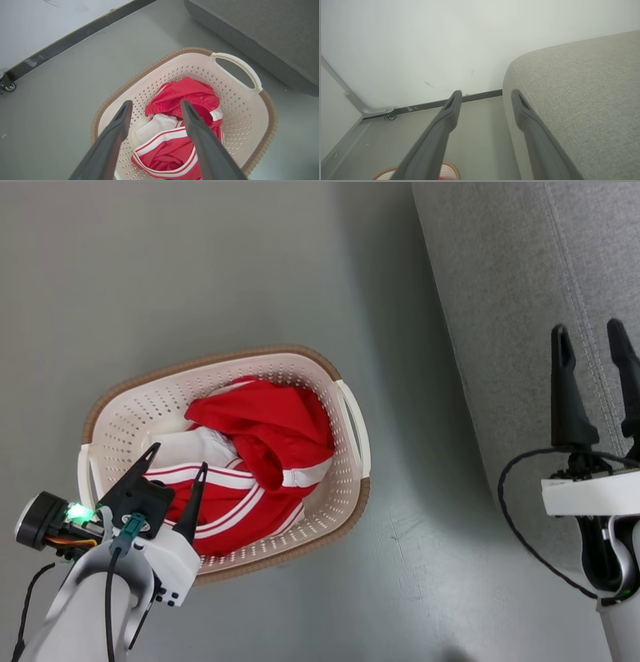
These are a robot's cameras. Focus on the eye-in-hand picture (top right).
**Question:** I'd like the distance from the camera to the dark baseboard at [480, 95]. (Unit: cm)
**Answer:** 82.3

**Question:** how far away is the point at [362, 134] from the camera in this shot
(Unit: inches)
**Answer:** 29.9

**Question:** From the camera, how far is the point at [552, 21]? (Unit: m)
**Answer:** 0.577

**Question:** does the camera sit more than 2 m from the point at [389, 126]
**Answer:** no

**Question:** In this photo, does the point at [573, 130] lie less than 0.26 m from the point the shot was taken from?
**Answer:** yes

